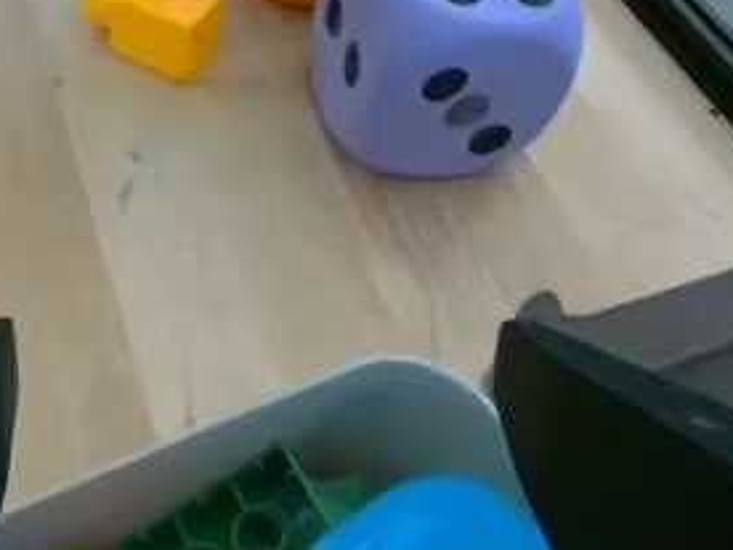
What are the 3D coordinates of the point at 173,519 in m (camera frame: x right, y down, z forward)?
(-0.046, 0.057, 0.201)

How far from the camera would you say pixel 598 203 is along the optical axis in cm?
37.4

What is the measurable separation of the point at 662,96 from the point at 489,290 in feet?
0.523

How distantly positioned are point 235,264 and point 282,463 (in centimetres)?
10.9

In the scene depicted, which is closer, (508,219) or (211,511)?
(211,511)

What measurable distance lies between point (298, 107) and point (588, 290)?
13.2cm

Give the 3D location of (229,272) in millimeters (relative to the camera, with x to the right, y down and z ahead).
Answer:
(-49, -1, 300)

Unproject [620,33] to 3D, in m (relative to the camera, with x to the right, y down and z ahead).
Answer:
(0.121, -0.120, 0.449)

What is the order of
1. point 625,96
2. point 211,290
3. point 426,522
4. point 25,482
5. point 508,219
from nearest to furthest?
point 426,522 < point 25,482 < point 211,290 < point 508,219 < point 625,96

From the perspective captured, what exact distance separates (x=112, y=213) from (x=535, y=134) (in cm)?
16.3

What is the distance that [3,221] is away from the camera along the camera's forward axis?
0.283 m

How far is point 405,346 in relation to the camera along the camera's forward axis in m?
0.305

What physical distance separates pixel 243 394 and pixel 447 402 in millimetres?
86

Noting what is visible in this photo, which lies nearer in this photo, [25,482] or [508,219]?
[25,482]

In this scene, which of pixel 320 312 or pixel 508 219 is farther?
pixel 508 219

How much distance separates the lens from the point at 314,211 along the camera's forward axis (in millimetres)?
328

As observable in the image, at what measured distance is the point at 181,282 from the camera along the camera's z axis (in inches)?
11.51

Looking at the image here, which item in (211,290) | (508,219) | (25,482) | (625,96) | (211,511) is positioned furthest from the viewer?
(625,96)

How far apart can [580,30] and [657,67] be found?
0.448ft

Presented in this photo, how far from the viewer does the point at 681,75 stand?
441 millimetres

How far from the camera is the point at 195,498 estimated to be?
0.202 meters

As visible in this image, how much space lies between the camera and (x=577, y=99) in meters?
0.410

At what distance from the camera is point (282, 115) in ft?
1.152
